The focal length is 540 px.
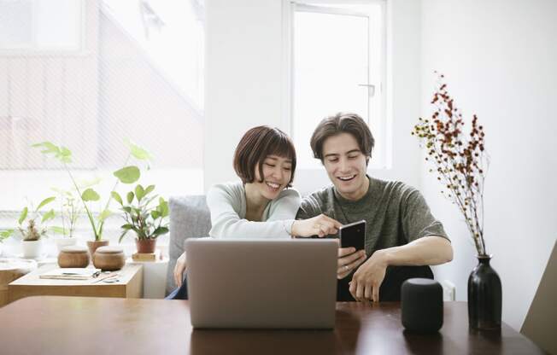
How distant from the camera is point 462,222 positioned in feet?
8.11

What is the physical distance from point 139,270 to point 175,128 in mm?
1000

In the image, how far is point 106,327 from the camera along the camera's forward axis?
1.27 m

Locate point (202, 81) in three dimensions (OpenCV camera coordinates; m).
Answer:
(-0.48, -0.61, 3.43)

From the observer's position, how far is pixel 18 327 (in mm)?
1270

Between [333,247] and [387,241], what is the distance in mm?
1020

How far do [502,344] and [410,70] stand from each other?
2262mm

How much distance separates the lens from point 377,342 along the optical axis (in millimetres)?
1168

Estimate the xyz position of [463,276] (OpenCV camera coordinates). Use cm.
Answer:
(85, 46, 250)

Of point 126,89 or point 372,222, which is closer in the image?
point 372,222

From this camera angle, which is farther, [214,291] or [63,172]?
[63,172]

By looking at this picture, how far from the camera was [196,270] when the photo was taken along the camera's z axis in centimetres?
122

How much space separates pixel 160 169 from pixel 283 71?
1004 millimetres

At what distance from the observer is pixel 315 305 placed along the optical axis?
1.23 m

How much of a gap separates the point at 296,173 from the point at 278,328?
1.95m

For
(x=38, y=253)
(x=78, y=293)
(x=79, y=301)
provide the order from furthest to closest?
(x=38, y=253) > (x=78, y=293) > (x=79, y=301)

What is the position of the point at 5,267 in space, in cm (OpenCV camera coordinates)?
(-138, 46, 275)

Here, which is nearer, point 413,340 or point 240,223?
point 413,340

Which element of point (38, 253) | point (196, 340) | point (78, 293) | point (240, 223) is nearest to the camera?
point (196, 340)

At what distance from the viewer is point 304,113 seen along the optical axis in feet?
11.0

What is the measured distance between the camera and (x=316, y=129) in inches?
87.6

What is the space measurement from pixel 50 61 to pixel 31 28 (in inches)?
9.8

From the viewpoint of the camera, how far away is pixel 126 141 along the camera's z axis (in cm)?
313
